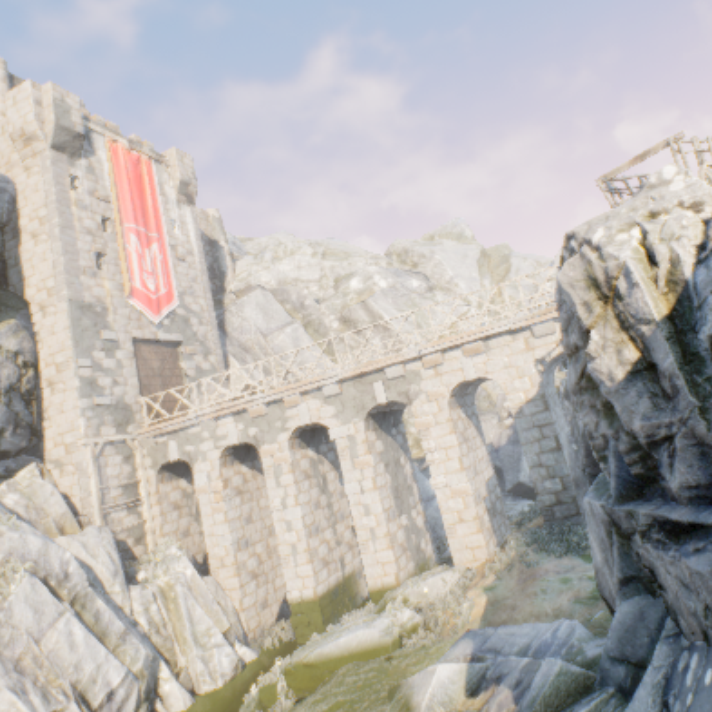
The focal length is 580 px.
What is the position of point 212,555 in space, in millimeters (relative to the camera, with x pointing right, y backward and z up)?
(-5144, -22041, -7052)

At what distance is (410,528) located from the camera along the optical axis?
2118 centimetres

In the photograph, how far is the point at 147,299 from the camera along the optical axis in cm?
2571

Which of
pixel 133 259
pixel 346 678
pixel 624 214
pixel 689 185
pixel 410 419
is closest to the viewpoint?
pixel 689 185

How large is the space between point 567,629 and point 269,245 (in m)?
34.8

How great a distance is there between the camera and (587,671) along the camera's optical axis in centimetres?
999

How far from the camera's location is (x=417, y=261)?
139 feet

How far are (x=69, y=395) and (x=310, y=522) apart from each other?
9956mm

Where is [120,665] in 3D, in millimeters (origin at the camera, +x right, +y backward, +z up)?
(-6250, -16634, -8120)

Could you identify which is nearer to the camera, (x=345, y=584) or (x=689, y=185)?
(x=689, y=185)

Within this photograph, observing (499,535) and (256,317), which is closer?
(499,535)

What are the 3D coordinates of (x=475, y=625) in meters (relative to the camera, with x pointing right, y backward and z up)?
(2.75, -13.96, -6.06)

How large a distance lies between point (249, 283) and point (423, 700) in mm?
30106

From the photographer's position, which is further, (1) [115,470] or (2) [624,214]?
(1) [115,470]

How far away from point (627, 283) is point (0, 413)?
19.8 meters

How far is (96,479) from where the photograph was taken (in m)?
21.3

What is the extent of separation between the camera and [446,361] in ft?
61.4

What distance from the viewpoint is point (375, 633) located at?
14.7 m

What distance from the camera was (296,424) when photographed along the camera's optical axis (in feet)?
68.3

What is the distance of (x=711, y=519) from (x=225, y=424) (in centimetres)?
1735

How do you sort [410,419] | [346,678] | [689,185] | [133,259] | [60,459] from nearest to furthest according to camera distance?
[689,185]
[346,678]
[60,459]
[133,259]
[410,419]

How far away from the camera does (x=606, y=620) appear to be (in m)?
11.8

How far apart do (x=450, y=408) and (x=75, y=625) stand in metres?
11.9
